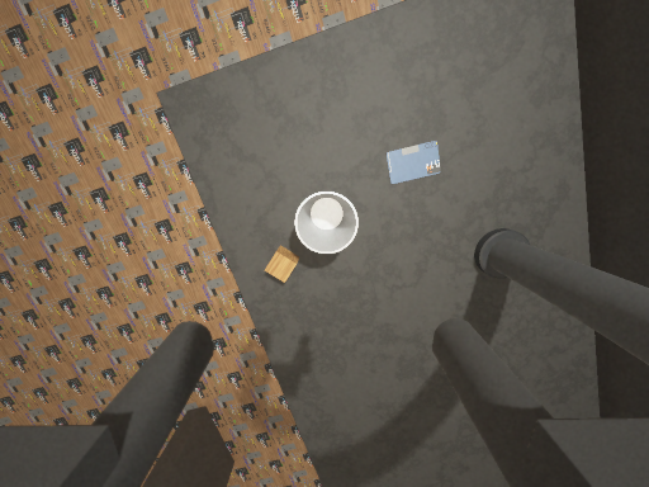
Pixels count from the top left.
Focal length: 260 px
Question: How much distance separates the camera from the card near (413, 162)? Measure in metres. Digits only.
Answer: 0.447

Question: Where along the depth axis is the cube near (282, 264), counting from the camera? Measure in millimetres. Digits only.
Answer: 453

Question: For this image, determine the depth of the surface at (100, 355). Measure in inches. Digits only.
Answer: 64.4

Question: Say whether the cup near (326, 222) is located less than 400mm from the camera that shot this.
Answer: no

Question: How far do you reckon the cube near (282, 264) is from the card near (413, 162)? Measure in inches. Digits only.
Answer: 11.2

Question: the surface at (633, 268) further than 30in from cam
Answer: no

